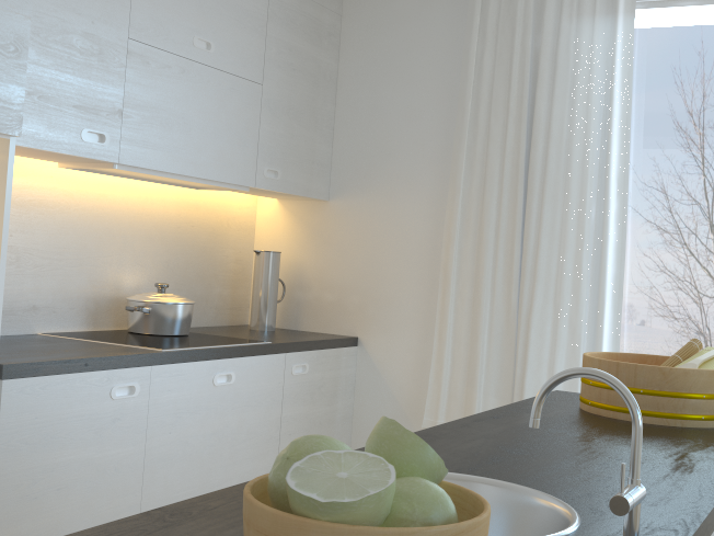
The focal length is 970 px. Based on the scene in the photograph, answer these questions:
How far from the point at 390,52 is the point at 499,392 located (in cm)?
156

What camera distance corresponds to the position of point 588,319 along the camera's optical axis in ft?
12.5

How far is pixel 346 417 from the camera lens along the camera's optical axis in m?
4.27

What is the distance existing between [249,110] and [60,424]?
1.55 m

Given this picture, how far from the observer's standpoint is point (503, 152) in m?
3.96

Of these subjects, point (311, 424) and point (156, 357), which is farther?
point (311, 424)

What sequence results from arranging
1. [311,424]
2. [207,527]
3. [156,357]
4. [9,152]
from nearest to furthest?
1. [207,527]
2. [9,152]
3. [156,357]
4. [311,424]

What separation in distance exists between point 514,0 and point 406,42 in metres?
0.53

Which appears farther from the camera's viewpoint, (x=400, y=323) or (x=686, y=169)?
(x=400, y=323)

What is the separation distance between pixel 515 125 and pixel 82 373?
2028 millimetres

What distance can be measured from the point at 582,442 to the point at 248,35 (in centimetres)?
235

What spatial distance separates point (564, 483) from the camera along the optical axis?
158 cm

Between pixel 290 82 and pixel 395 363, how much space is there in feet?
4.22

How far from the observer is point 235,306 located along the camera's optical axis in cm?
450

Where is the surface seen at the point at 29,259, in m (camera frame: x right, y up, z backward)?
(-1.14, 0.03, -3.37)

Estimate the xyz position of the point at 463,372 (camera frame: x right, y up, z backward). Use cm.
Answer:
(44, -43, -400)

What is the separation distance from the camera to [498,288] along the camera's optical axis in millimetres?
3936

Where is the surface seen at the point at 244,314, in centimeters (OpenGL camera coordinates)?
(-53, -22, -456)

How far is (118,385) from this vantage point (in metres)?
2.95

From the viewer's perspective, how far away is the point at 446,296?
4.04 meters

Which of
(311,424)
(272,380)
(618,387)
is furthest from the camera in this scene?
(311,424)

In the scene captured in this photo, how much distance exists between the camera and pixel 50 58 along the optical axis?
2.88 metres

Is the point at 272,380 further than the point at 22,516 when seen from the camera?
Yes
